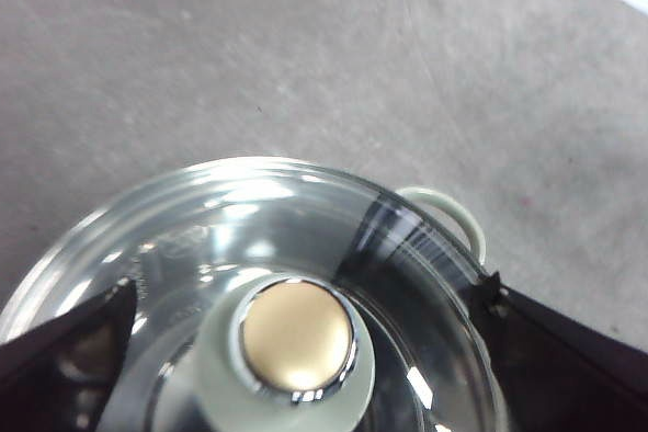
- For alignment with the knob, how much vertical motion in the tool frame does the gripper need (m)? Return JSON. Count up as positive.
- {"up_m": -0.04}
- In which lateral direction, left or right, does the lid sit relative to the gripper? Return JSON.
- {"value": "left"}
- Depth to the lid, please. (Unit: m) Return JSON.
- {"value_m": 0.30}
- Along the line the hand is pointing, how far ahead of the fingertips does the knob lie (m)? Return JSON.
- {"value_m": 0.04}
